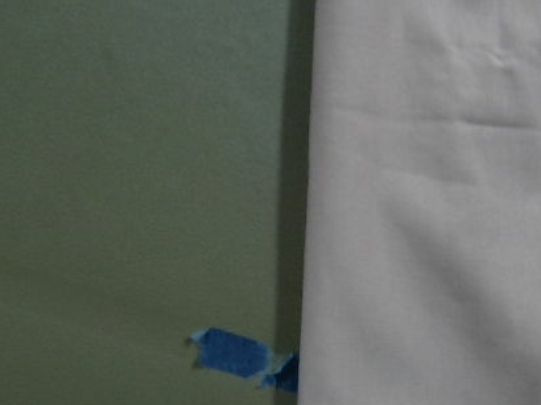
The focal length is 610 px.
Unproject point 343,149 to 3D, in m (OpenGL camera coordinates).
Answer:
(0.021, 0.015, -0.171)

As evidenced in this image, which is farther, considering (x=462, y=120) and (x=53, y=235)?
(x=462, y=120)

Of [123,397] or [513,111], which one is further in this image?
[513,111]

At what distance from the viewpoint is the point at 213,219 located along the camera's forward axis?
16.3 cm

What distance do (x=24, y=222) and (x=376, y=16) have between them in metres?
0.11

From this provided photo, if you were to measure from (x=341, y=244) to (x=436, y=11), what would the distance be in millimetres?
74

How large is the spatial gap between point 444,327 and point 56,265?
0.350 feet

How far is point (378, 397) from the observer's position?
169 mm

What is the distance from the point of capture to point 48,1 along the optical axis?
6.22 inches

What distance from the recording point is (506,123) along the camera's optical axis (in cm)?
18.0

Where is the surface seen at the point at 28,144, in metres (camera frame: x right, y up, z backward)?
(-0.061, 0.015, -0.156)

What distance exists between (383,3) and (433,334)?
0.10 m

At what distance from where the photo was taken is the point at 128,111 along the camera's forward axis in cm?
16.1

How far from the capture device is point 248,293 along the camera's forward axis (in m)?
0.17

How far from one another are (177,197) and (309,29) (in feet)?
0.19

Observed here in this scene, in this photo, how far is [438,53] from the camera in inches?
6.96

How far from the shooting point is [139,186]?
0.527ft

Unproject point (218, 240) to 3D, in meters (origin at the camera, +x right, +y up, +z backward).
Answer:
(-0.014, -0.010, -0.164)

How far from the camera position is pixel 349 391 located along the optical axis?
167 mm

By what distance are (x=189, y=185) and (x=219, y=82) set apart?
0.095ft
